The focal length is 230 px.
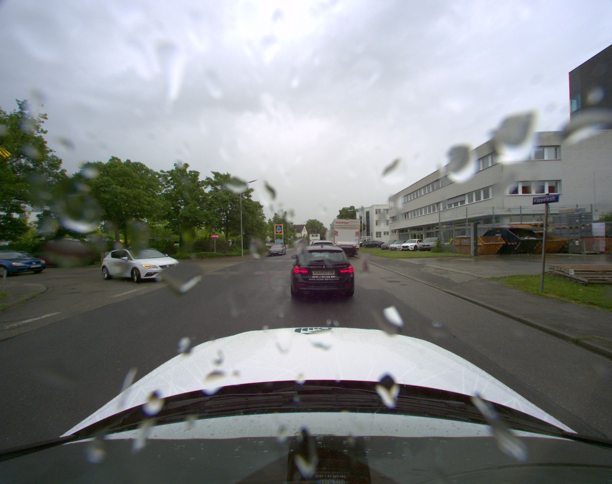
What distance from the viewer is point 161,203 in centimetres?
2025

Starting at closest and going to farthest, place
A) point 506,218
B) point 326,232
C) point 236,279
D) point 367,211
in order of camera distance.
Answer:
point 236,279 → point 506,218 → point 326,232 → point 367,211

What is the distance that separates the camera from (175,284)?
887 cm

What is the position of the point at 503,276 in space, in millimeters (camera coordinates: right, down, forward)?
(7289, 1321, 8628)

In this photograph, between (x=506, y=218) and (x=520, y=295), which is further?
(x=506, y=218)

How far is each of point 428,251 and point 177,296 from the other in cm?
2312

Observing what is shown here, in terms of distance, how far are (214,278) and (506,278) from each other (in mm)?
11351

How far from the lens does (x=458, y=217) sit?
29265mm

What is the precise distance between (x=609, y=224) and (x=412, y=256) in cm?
1982

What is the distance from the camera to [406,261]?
16.3m

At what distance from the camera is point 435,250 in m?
21.7

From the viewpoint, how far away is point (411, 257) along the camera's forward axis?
18.2m

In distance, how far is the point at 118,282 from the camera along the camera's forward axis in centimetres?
1003

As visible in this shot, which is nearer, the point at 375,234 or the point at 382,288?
the point at 382,288

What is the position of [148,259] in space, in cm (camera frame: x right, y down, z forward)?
(-726, 82, 1026)

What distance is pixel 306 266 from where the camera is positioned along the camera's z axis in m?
5.81

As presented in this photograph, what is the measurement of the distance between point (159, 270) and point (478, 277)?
12946mm

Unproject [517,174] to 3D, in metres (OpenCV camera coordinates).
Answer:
(22.06, -6.91, 24.36)

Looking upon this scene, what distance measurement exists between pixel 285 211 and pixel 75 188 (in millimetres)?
55813

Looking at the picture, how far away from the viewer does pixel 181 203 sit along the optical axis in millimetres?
27449

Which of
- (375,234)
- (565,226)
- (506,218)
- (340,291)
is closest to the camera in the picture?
(340,291)

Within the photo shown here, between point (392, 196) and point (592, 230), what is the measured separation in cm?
4198

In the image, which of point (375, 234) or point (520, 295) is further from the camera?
point (375, 234)
